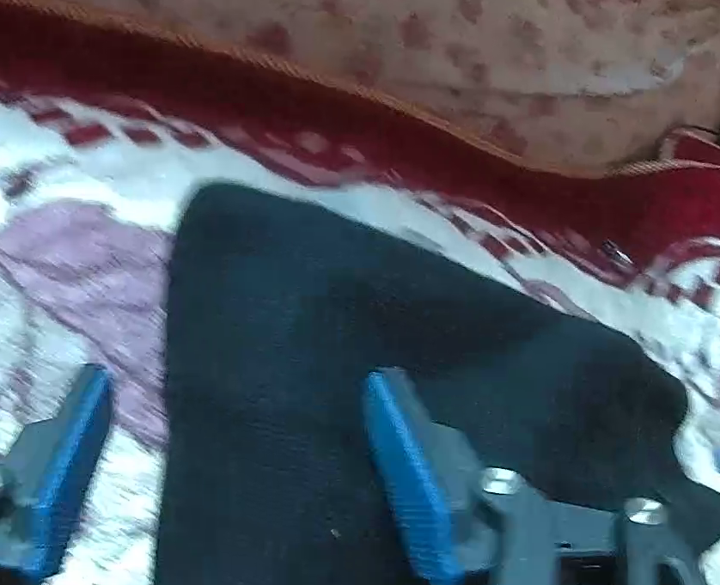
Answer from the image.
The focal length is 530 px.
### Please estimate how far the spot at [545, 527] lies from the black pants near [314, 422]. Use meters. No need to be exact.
Best guess: 0.07 metres.

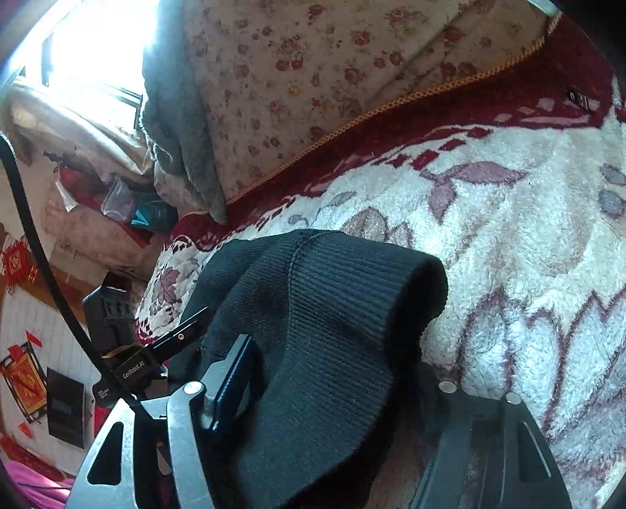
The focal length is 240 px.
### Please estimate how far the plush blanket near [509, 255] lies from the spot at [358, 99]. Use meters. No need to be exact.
Best guess: 0.29 metres.

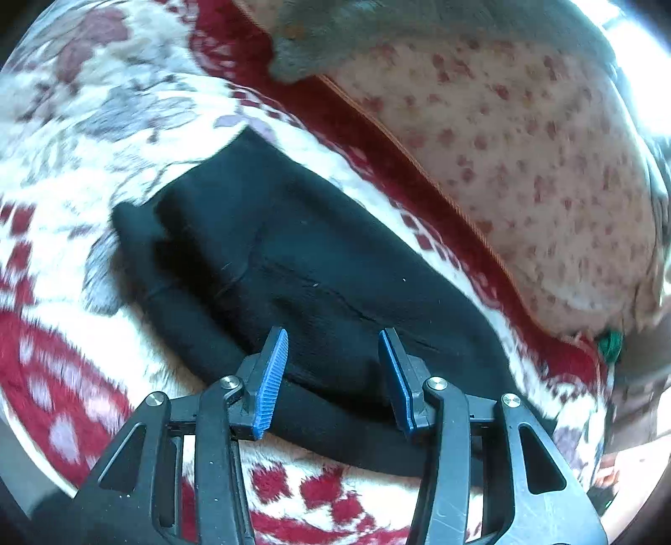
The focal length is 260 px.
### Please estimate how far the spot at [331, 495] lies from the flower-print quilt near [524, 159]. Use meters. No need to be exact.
Best guess: 0.50 metres.

